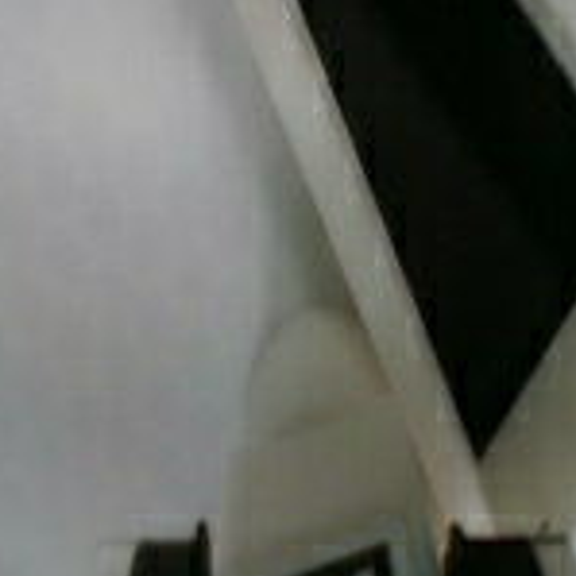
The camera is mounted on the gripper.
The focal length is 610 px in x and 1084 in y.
Distance of point (75, 338) from the lens?
(A) 202 millimeters
(B) 304 millimeters
(C) 459 millimeters
(D) 134 millimeters
D
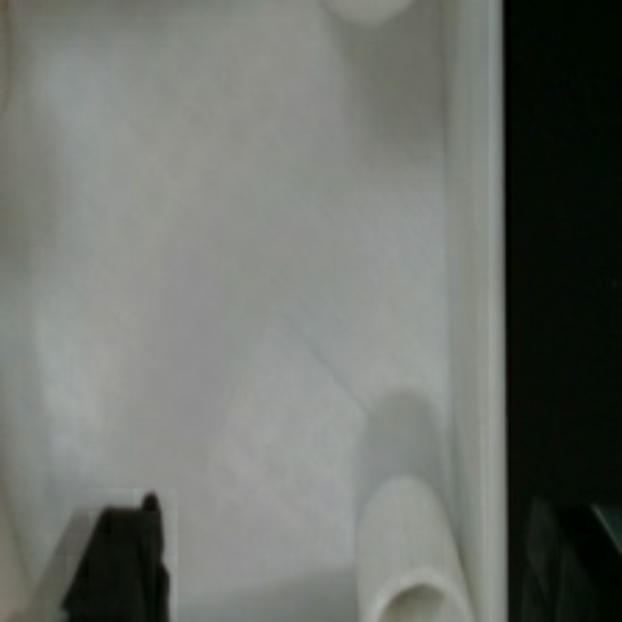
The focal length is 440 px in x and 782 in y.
Distance of point (79, 84) from the lens?
(A) 124 millimeters
(B) 63 millimeters
(C) 89 millimeters
A
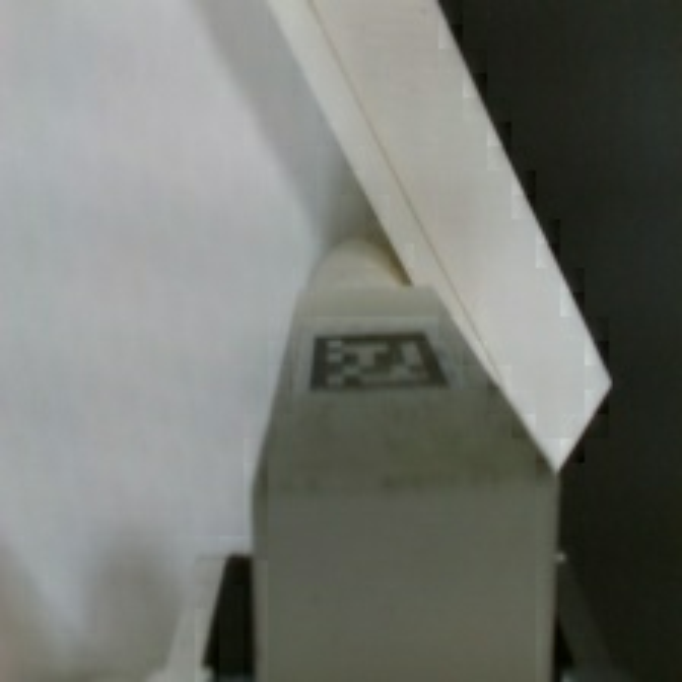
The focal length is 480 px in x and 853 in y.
Distance of point (1, 333) from the lens?
(A) 206 millimeters
(B) 139 millimeters
(C) 304 millimeters
(D) 94 millimeters
B
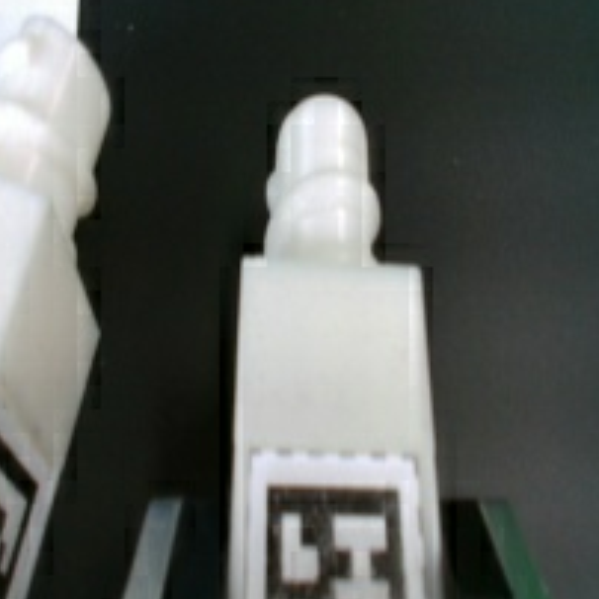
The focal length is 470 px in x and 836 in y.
Distance of point (511, 206) from the lens?
(A) 183 millimeters
(B) 129 millimeters
B
